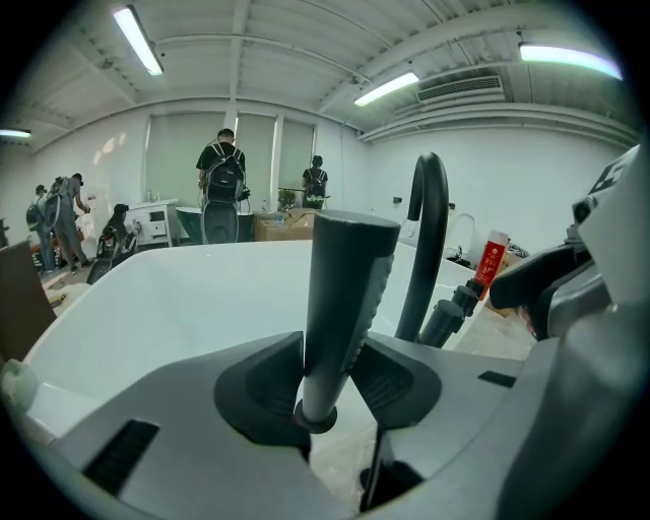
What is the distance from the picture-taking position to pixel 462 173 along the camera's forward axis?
7.666ft

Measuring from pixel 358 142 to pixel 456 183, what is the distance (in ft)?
10.20

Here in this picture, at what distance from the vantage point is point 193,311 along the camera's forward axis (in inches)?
16.82

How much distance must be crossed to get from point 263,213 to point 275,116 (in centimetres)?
260.9

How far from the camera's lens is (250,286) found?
1.805ft

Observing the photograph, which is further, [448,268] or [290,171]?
[290,171]

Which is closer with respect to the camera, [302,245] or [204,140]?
[302,245]

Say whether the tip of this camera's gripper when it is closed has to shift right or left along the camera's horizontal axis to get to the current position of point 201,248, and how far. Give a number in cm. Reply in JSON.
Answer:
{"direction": "left", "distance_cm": 62.1}

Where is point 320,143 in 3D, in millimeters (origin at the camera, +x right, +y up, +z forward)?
(-219, 3020, 3625)

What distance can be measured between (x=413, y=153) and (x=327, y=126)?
2.42 meters

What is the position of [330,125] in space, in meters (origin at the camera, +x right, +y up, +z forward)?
(0.056, 3.637, 3.554)

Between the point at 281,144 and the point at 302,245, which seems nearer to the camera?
the point at 302,245

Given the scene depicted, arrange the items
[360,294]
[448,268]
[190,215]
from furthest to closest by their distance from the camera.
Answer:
[190,215] → [448,268] → [360,294]

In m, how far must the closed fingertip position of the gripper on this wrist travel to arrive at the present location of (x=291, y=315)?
0.45

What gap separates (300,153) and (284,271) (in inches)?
157.37

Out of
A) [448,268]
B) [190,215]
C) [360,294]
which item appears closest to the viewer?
[360,294]

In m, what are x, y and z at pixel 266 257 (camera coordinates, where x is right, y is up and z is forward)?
(-0.292, -0.008, 0.698)

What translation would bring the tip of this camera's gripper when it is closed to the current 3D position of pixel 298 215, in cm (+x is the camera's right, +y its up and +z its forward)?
(-49.7, 69.5, 230.3)

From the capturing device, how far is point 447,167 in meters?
2.58

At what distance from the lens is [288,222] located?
2.35m

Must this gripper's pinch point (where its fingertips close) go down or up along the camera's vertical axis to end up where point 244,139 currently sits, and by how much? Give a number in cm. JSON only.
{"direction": "up", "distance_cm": 274.0}

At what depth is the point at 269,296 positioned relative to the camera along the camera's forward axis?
1.777 feet

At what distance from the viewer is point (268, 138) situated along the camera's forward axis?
10.039ft

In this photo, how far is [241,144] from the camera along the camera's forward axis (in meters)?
2.82

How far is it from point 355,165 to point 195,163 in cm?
426.6

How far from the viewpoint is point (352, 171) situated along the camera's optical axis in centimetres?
435.1

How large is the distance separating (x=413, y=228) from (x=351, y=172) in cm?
256.4
